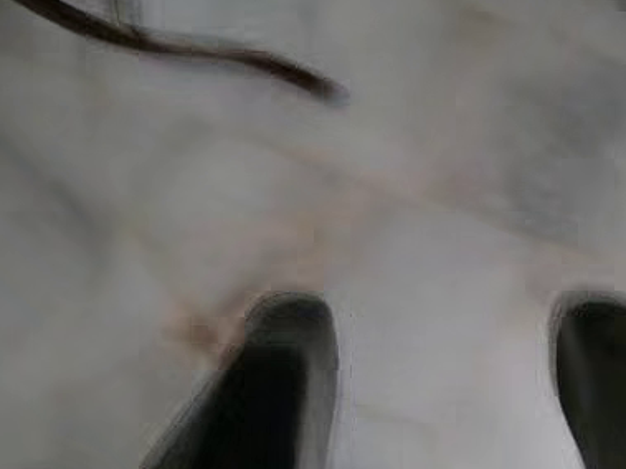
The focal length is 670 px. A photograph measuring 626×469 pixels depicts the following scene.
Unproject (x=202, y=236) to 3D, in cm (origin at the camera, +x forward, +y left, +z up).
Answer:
(78.7, 12.7, -0.4)

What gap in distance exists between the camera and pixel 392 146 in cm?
80.8

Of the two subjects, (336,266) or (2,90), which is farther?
(2,90)

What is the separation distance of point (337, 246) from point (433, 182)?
0.139m

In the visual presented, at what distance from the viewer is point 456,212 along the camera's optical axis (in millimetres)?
773

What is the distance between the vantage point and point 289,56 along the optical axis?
0.851 metres

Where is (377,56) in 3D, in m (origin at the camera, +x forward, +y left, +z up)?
(0.845, -0.081, 0.218)

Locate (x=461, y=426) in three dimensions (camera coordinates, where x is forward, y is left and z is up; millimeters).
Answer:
(671, -153, -199)

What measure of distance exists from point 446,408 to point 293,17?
0.516 meters

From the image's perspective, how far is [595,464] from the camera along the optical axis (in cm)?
8.2

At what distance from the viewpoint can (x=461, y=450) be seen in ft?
2.178

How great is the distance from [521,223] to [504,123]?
13.1cm

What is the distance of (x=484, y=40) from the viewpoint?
0.843 metres

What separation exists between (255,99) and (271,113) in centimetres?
2.7

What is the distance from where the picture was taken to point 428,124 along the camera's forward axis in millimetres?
815

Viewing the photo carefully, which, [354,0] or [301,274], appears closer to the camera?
[301,274]

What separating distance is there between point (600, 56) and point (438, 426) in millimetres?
501

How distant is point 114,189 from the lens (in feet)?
2.727

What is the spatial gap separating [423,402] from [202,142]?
0.405 meters

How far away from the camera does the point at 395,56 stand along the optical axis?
2.768ft
